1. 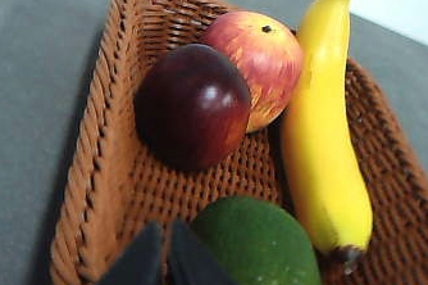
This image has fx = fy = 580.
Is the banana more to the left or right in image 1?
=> Right
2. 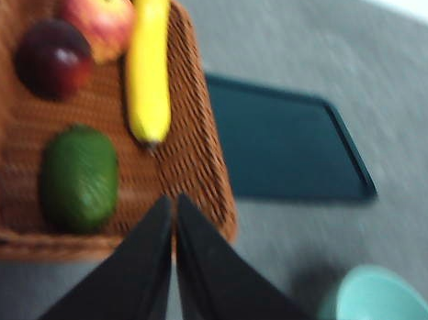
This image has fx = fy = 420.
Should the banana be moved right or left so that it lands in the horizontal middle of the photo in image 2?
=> Right
